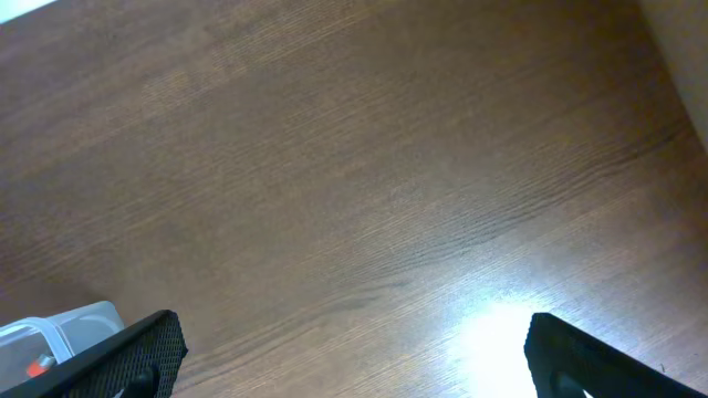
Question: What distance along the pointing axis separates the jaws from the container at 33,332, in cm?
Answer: 12.9 cm.

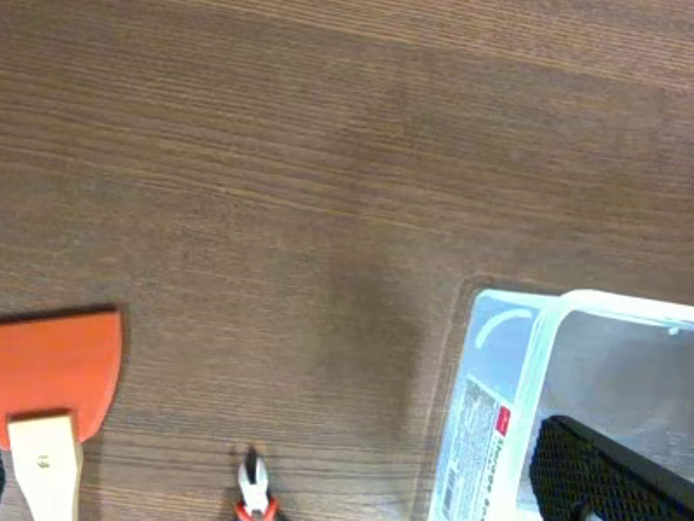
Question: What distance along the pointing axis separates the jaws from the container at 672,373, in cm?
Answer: 20.6 cm.

